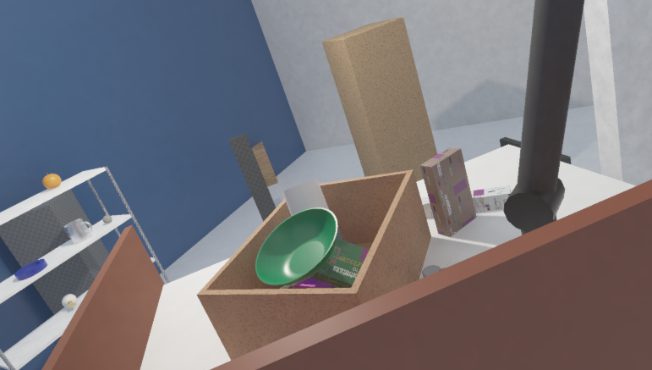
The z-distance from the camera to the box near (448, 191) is 0.916 m.
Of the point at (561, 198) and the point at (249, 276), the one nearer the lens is the point at (561, 198).
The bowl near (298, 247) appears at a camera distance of 0.840 m.
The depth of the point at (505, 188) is 0.980 m.
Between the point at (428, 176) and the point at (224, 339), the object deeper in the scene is the point at (428, 176).
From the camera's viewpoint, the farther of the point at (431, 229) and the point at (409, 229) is the point at (431, 229).
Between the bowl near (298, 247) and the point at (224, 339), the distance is 0.215 m.
